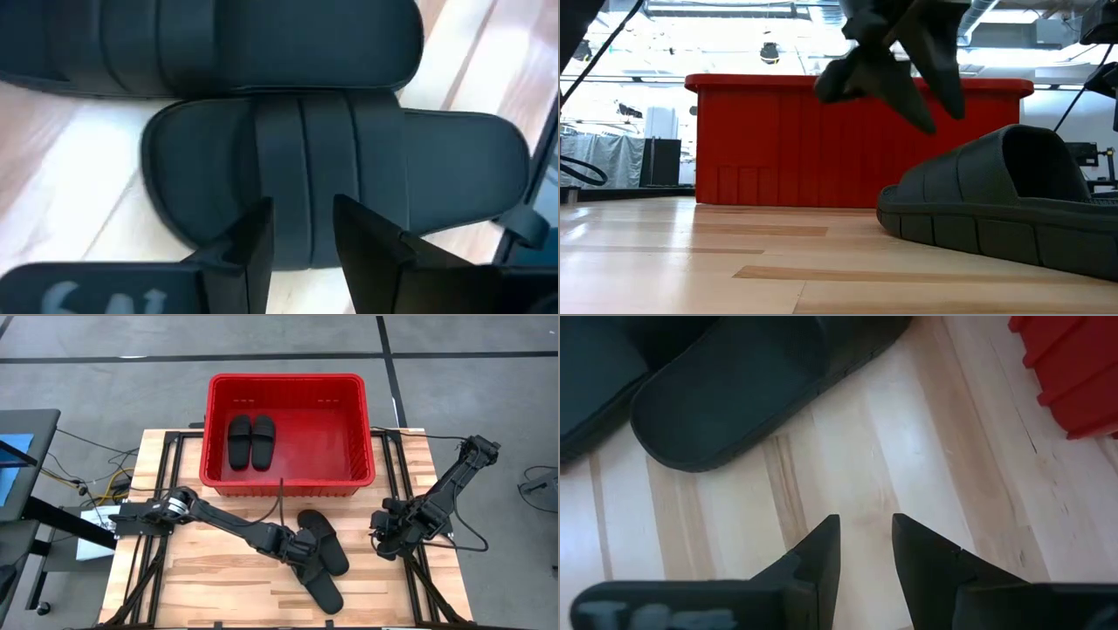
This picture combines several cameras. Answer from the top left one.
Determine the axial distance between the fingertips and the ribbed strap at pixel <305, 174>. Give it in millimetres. 31
